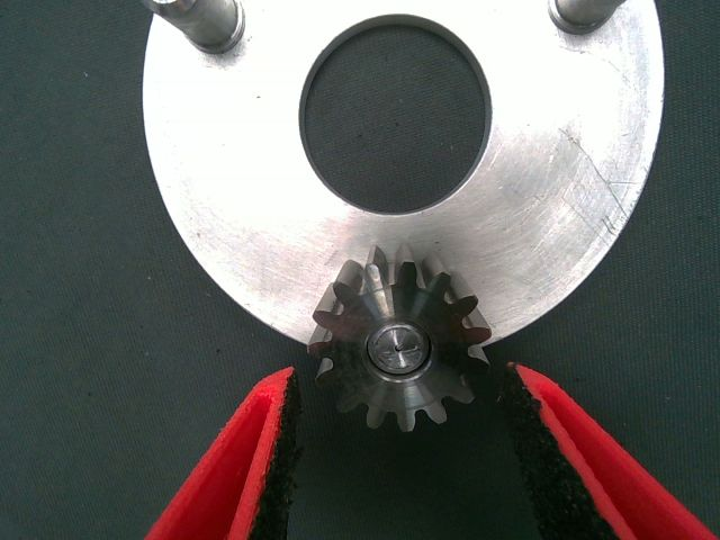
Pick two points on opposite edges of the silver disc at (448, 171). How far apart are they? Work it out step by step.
Physical span ≈ 13.5 cm
Edges: (154, 171), (647, 171)
Span in pixels = 647 - 154 = 493 px
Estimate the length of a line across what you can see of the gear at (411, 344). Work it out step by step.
Physical span ≈ 3.8 cm
Edges: (318, 307), (474, 369)
Span in pixels = √((474 - 318)² + (369 - 307)²) = 168 px
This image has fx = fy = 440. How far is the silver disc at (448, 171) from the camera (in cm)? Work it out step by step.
Distance from the camera = focal length · physical span / span in pixels = 440 · 13.5 / 493 = 12.0 cm
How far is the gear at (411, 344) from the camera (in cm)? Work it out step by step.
Distance from the camera = focal length · physical span / span in pixels = 440 · 3.8 / 168 = 10.0 cm
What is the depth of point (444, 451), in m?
0.141
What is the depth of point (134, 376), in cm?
14.1
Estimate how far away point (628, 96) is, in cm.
11.1
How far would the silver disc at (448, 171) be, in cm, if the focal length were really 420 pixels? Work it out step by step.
Distance from the camera = focal length · physical span / span in pixels = 420 · 13.5 / 493 = 11.5 cm
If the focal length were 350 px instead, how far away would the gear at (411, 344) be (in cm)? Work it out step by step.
Distance from the camera = focal length · physical span / span in pixels = 350 · 3.8 / 168 = 7.9 cm
